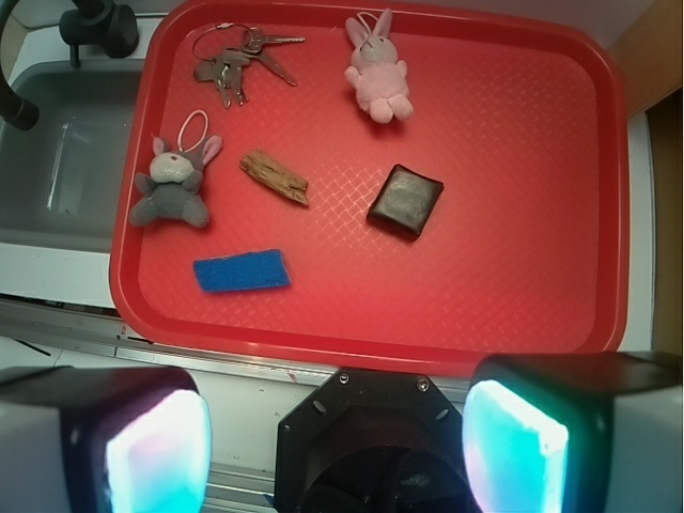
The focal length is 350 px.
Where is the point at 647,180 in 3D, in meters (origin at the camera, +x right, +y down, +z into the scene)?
(0.289, -0.073, 0.289)

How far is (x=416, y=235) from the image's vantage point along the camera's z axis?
10.77 inches

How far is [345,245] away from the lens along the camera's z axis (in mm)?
288

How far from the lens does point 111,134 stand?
316 mm

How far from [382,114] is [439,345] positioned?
0.611 ft

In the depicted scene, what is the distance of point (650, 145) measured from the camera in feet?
0.95

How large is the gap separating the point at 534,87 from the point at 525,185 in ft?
0.30

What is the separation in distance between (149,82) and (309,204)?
0.18 m

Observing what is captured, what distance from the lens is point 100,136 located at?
0.32 meters

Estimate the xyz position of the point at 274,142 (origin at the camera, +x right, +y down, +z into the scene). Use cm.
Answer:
(-4.3, -10.1, 29.9)

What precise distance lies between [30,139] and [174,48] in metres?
0.17

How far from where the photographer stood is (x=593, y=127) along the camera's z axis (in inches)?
11.56

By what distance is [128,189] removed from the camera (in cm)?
28.4

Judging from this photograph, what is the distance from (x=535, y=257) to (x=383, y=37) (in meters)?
0.22

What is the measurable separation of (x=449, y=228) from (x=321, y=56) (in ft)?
0.62

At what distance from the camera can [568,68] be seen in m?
0.30

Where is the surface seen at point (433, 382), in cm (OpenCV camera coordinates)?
(8.5, 9.4, 27.4)

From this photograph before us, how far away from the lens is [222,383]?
0.28 m
